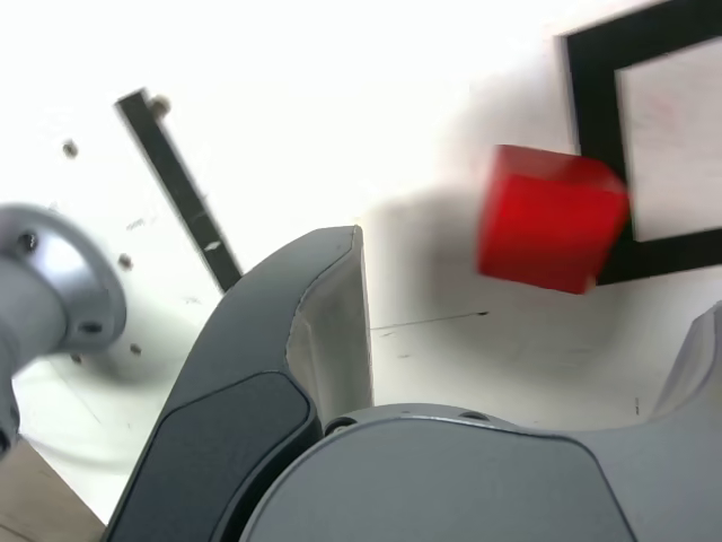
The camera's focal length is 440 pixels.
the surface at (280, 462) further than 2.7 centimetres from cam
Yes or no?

Yes.

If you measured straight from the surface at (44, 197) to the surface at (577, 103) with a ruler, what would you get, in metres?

0.274 metres.

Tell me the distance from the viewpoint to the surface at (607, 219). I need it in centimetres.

13.8 centimetres.

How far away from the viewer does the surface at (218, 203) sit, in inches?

8.8 inches.

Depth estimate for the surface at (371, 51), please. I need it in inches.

6.8 inches.

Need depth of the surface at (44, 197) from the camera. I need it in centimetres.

24.7 centimetres.

